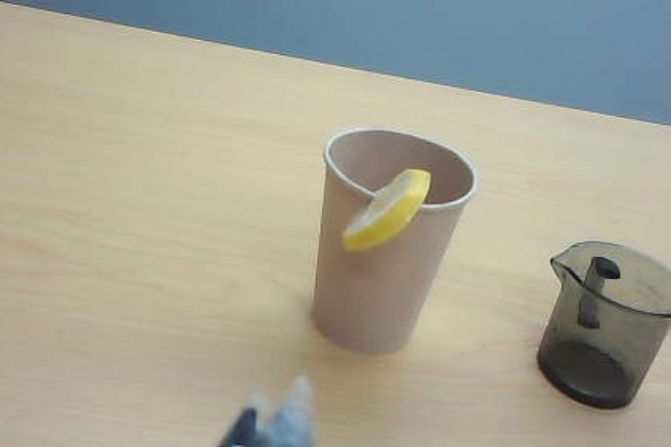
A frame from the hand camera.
### Starting a slow upward pan at the bottom of the picture, which would a viewer see before the other: the off-white tapered paper cup seen at (x=371, y=290) or the lemon slice seen at (x=395, y=203)?
The off-white tapered paper cup

### Treated as a south-up map, would the lemon slice seen at (x=395, y=203) lie to the north of the off-white tapered paper cup seen at (x=371, y=290)?
No

